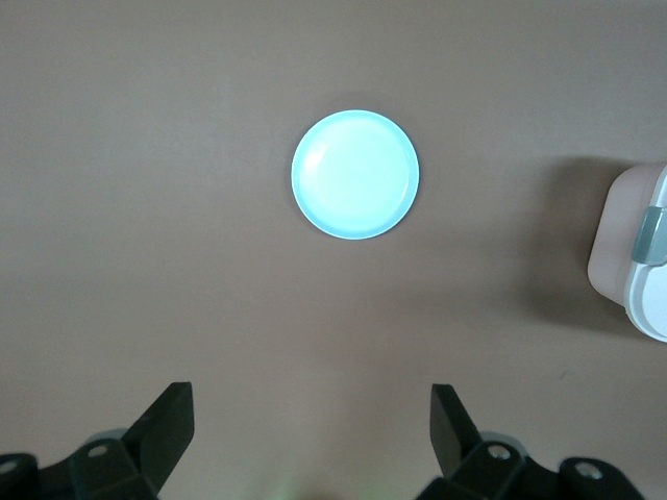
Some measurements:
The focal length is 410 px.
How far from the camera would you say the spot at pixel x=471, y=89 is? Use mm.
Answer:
578 mm
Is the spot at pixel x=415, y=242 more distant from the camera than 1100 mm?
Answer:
No
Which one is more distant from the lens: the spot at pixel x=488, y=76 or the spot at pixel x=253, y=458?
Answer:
The spot at pixel x=253, y=458
